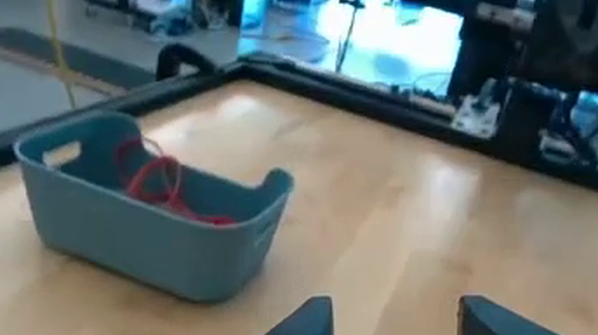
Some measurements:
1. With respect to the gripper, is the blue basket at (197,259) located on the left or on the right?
left
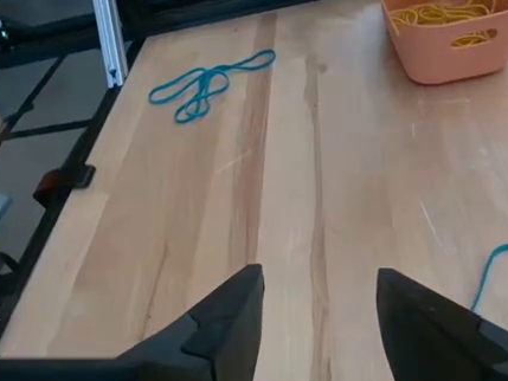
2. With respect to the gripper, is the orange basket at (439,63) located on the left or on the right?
right
